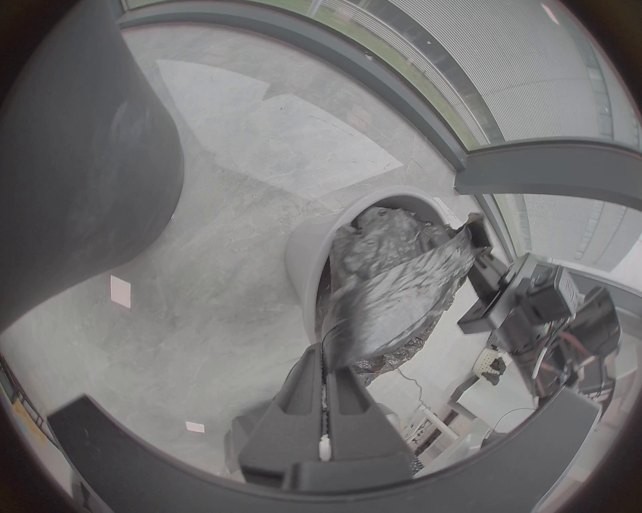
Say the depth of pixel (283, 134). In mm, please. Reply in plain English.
The distance between the lens and pixel (283, 134) is 304 mm.
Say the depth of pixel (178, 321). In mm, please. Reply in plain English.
The distance between the lens and pixel (178, 321) is 299 mm.
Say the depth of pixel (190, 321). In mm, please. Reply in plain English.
The distance between the lens and pixel (190, 321) is 310 mm.
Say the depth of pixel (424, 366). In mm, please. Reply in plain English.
The distance between the lens and pixel (424, 366) is 742 mm.
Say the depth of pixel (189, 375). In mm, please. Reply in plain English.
The distance between the lens and pixel (189, 375) is 326 mm.
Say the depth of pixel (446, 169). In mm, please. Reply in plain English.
The distance between the lens and pixel (446, 169) is 501 mm.
